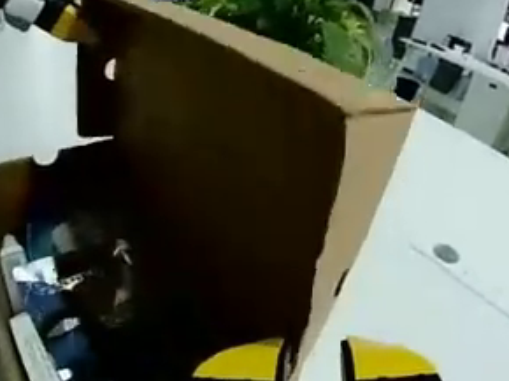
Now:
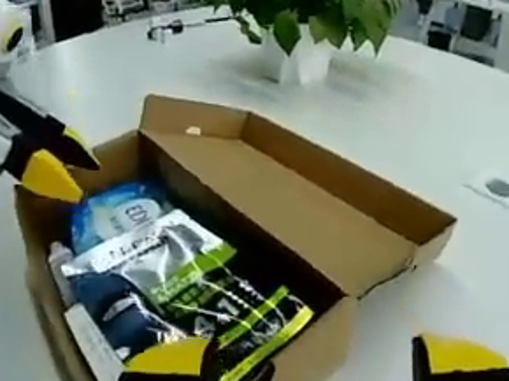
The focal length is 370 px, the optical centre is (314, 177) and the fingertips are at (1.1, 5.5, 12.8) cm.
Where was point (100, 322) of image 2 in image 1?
[45, 337]
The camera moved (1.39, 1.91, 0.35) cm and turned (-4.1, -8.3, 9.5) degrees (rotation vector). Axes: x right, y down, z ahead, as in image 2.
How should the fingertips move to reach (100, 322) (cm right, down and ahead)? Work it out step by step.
Match in image 1: (45, 337)
Lens distortion: too large to triangulate
Depth by eye: about 19.7 cm
Right of the camera: about -13.8 cm
Down from the camera: about 9.3 cm
Offset = (right, down, depth) - fingertips = (-13.8, 9.3, 19.7) - (1.1, 5.5, 12.8) = (-14.9, 3.8, 6.9) cm
Between the fingers? no
